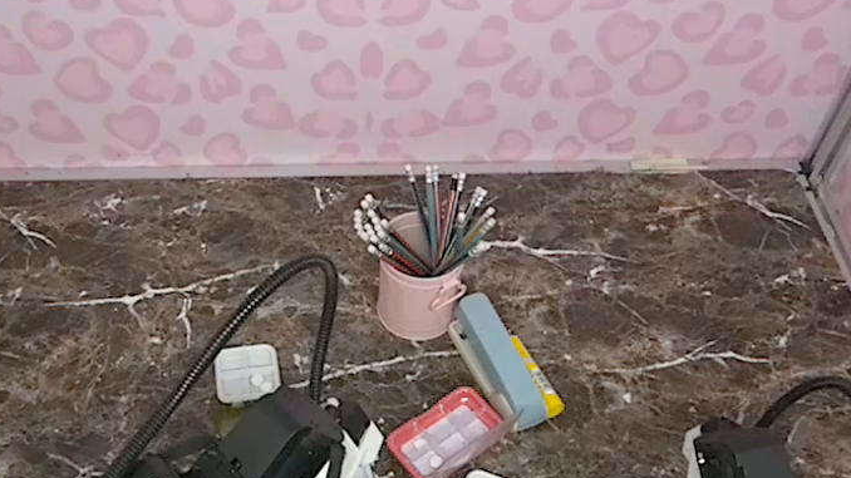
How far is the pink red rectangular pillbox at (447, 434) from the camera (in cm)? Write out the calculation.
Opposite edges: (399, 464), (495, 404)
Actual size ≈ 12.1 cm
Size in pixels = √((495 − 399)² + (464 − 404)²) = 113 px
Focal length ≈ 940 px
Distance from the camera = focal length × actual size / size in pixels = 940 × 12.1 / 113 = 100.7 cm
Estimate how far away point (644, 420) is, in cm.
100.2
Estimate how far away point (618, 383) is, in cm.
103.1
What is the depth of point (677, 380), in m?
1.03
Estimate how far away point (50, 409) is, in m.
1.02
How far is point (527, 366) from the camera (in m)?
1.00
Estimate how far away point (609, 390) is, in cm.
102.6
